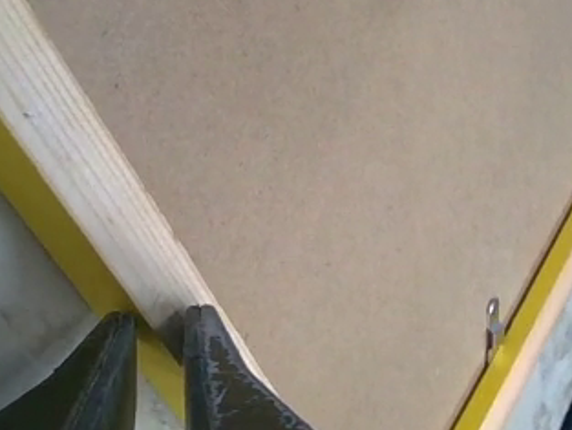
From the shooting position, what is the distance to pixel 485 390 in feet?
0.934

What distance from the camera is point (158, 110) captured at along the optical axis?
15.4cm

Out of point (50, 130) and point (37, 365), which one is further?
point (37, 365)

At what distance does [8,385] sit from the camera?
14.1cm

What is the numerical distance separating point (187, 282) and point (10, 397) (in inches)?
1.55

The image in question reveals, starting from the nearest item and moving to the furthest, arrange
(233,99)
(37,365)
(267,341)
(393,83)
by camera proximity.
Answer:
1. (37,365)
2. (233,99)
3. (267,341)
4. (393,83)

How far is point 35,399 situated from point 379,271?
5.58 inches

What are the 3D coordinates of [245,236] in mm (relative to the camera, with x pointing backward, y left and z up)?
(-180, 10, -5)

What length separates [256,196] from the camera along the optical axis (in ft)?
0.592

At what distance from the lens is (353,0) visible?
19.7 centimetres

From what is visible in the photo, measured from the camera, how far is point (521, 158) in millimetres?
284

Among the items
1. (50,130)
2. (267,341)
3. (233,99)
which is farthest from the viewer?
(267,341)

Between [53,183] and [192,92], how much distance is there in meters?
0.046

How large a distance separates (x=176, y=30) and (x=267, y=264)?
0.061m

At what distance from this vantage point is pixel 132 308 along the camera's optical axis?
0.141 meters

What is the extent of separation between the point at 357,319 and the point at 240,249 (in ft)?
0.178

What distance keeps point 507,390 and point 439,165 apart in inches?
3.77

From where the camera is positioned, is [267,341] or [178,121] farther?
[267,341]

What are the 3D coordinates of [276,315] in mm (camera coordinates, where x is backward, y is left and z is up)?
(-193, 3, -24)

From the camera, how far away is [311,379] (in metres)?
0.208

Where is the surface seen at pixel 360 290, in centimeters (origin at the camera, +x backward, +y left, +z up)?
(-21.9, -2.0, -2.0)

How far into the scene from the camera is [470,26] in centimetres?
24.3
